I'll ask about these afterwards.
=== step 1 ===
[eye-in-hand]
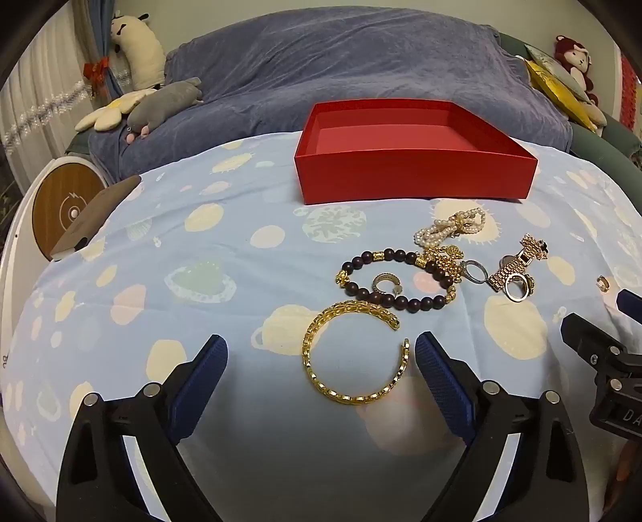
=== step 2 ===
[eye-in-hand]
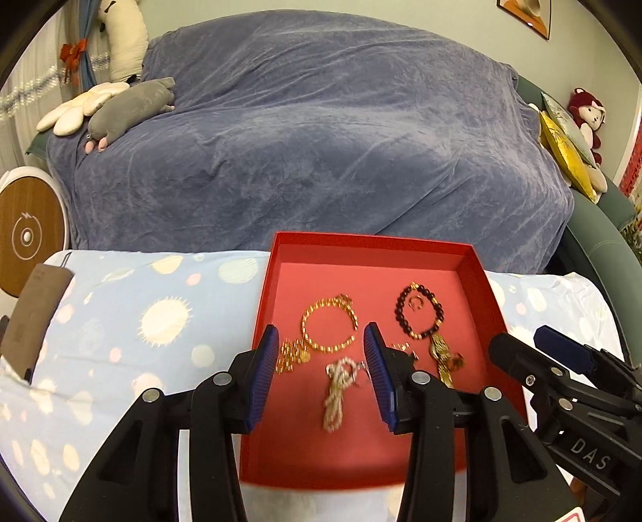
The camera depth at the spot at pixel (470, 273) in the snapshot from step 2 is 27.3 cm.
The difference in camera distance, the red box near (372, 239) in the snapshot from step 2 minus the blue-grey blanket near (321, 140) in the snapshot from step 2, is -33.6 cm.
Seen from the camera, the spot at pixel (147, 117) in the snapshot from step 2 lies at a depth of 69.1 cm.
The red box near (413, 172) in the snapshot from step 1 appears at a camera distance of 19.2 cm.
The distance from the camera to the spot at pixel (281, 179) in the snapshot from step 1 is 26.7 cm.
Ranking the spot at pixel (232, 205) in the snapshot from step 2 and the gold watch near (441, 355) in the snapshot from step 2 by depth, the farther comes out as the spot at pixel (232, 205) in the snapshot from step 2.
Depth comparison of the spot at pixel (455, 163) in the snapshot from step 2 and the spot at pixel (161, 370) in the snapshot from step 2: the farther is the spot at pixel (455, 163) in the snapshot from step 2.
